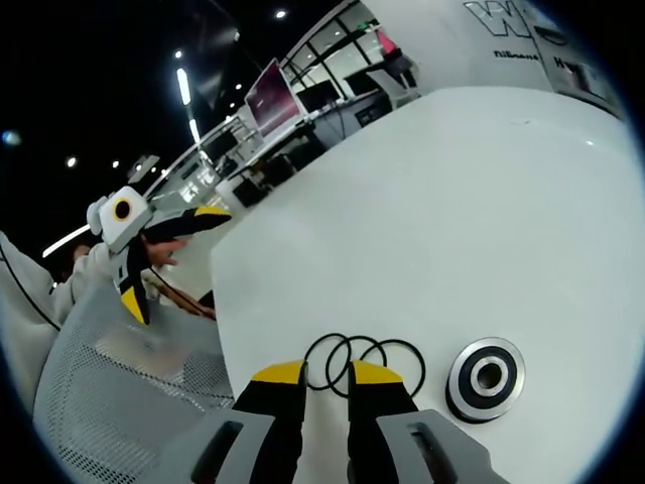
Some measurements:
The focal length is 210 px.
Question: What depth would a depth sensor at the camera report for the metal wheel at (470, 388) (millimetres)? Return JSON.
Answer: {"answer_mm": 66}

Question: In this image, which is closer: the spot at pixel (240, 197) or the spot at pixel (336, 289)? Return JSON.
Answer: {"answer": "spot at pixel (336, 289)"}

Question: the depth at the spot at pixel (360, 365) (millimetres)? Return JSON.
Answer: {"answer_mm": 93}

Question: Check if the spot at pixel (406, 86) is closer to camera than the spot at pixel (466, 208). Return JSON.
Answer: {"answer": false}

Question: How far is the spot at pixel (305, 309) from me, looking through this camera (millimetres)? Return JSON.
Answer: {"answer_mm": 184}

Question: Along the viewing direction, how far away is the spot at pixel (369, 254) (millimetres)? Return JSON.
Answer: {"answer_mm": 191}

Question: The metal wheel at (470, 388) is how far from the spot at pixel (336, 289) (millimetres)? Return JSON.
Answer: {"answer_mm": 133}

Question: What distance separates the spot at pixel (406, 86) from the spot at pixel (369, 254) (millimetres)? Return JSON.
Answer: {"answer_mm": 2446}

